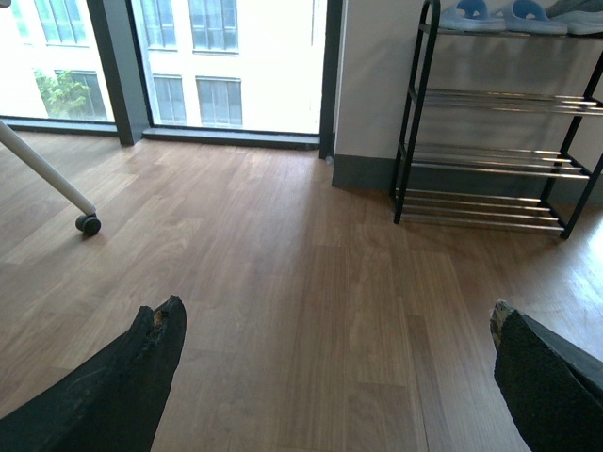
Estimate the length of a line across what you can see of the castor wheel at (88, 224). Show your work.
Real span ≈ 5.8 cm
Opposite edges: (80, 216), (96, 232)
Apparent span = √((96 - 80)² + (232 - 216)²) = 23 px
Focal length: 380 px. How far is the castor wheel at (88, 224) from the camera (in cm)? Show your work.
Distance from the camera = focal length · real span / apparent span = 380 · 5.8 / 23 = 95.8 cm
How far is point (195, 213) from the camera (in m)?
1.134
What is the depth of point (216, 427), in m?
0.592
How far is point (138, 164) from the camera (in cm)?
143.6
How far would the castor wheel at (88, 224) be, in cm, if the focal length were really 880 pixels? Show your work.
Distance from the camera = focal length · real span / apparent span = 880 · 5.8 / 23 = 221.9 cm
